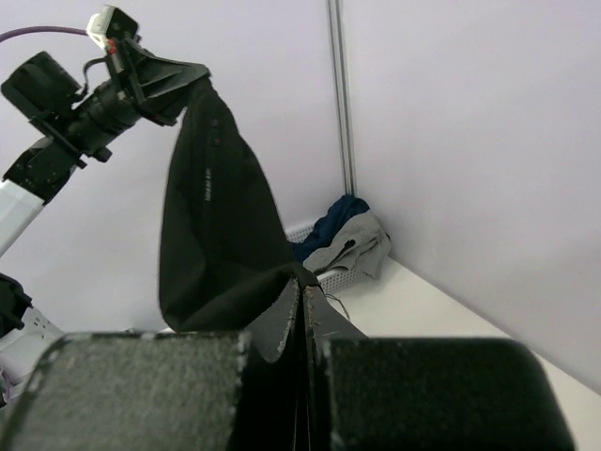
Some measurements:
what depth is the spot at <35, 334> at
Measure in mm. 565
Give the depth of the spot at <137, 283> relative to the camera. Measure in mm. 973
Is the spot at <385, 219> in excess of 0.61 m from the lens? yes
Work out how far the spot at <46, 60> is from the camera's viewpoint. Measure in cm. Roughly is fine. 44
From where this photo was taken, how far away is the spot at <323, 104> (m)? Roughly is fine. 1.02
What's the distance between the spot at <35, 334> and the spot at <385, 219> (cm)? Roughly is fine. 86
